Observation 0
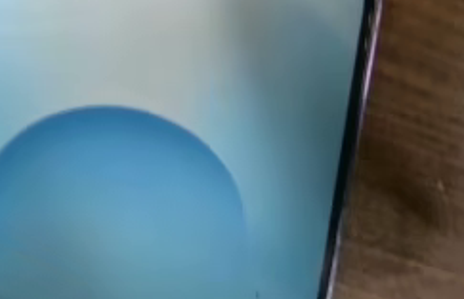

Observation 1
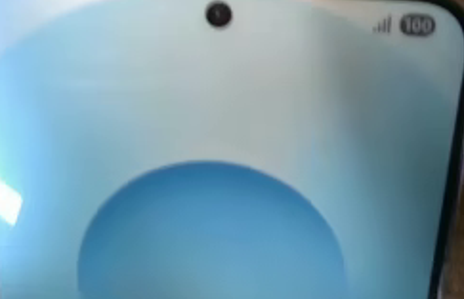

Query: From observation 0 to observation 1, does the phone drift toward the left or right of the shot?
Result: right
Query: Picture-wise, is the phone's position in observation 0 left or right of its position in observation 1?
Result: left
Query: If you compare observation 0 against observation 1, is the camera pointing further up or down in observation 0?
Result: down
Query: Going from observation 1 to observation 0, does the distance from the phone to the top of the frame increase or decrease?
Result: decrease
